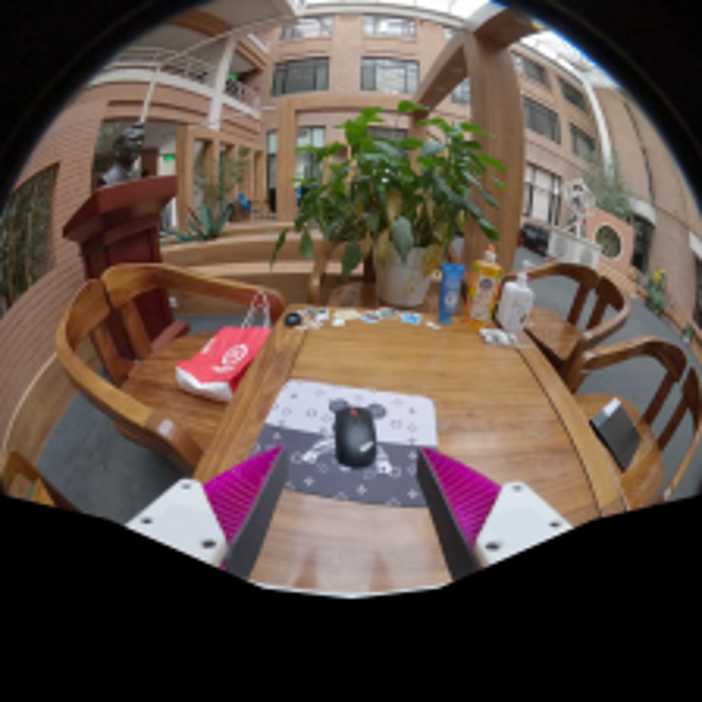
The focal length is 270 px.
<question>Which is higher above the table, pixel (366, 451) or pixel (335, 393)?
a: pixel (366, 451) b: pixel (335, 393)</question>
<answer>a</answer>
